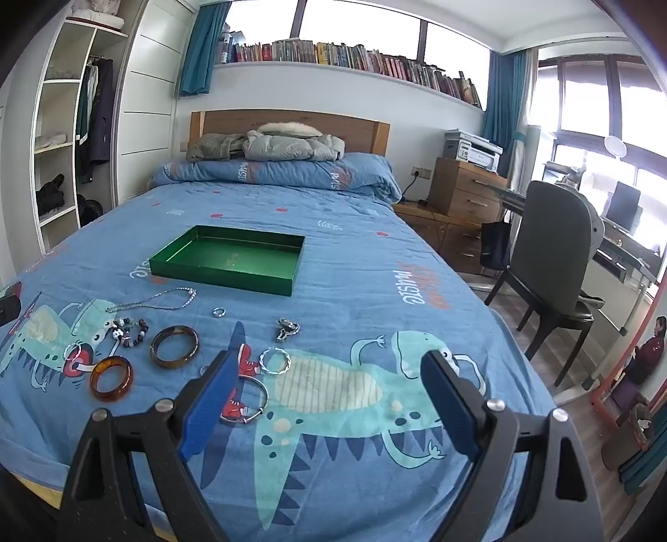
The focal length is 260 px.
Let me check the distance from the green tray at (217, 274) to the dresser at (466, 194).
About 1.77 metres
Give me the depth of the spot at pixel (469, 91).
About 1.48 metres
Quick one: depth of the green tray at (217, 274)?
About 0.43 metres
